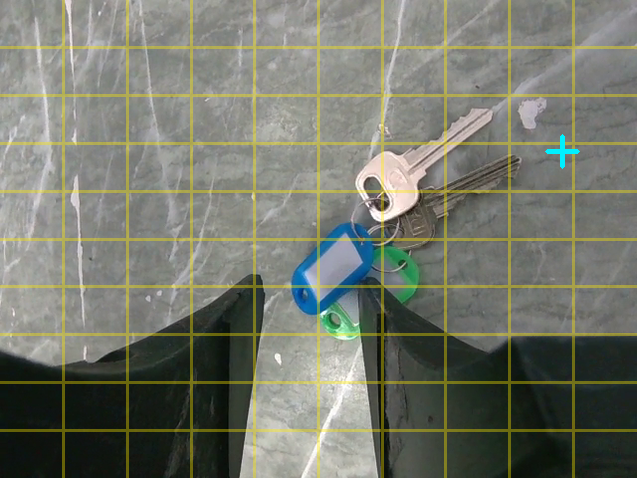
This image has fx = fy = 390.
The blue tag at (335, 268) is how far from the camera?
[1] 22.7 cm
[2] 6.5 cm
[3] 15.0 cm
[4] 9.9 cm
3
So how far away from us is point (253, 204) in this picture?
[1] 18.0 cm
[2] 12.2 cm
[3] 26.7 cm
1
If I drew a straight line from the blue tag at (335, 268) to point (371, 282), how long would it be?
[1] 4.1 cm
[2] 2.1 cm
2
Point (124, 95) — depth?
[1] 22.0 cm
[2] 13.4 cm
1
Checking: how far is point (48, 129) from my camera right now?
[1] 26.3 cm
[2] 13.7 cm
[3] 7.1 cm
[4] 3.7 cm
1
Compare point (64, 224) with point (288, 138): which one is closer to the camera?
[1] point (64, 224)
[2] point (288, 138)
2
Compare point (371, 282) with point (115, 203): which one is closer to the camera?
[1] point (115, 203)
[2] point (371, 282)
2
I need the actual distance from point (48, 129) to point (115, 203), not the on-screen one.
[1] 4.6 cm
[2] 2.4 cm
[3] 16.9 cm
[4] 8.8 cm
4
